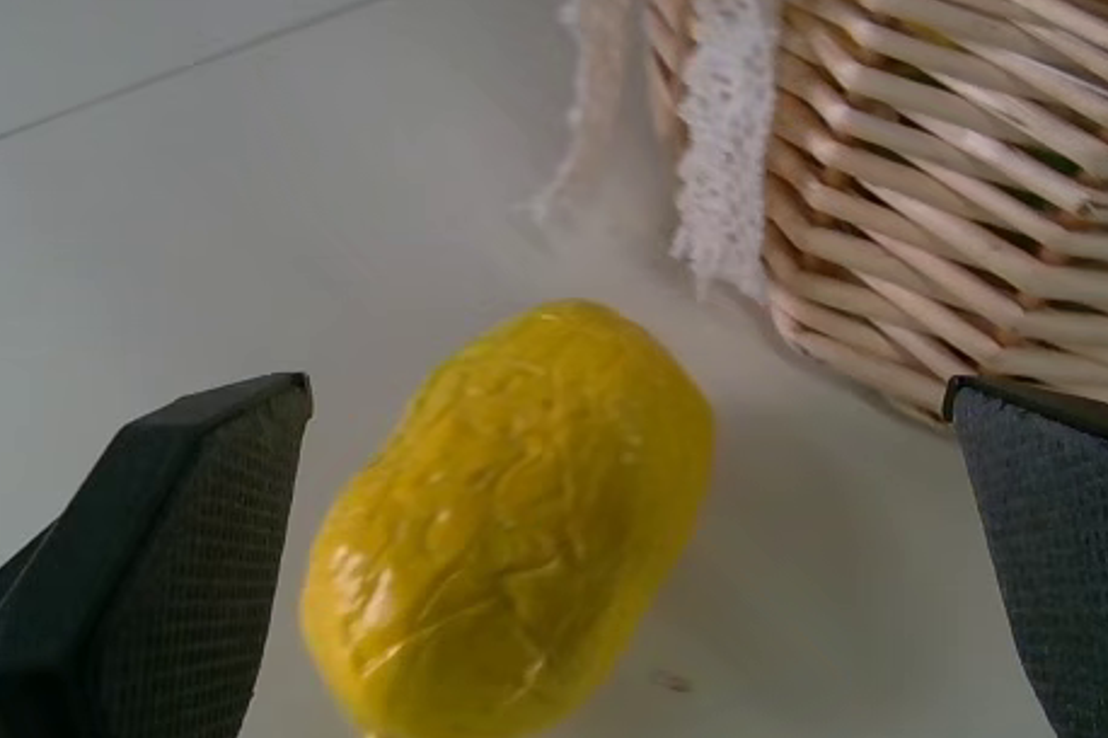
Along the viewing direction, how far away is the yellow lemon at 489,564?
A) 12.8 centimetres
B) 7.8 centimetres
A) 12.8 centimetres
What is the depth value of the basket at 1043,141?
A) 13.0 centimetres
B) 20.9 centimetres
A) 13.0 centimetres
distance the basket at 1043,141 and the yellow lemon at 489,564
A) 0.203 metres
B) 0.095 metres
B) 0.095 metres
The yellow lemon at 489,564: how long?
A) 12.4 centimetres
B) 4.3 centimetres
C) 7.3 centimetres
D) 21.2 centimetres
C) 7.3 centimetres
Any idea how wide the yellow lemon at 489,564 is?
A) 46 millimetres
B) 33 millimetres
A) 46 millimetres
